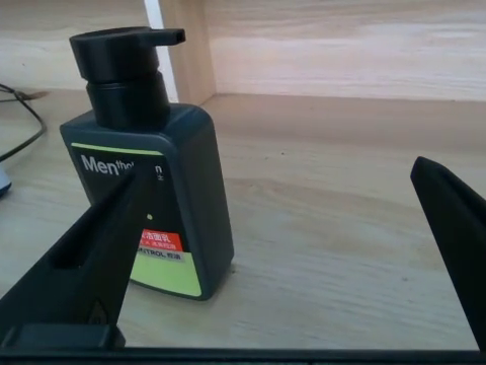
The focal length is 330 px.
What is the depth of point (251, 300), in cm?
17.4
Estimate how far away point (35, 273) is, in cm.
7.2
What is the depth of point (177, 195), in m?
0.138
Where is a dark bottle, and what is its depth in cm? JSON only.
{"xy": [138, 131], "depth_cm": 13.2}
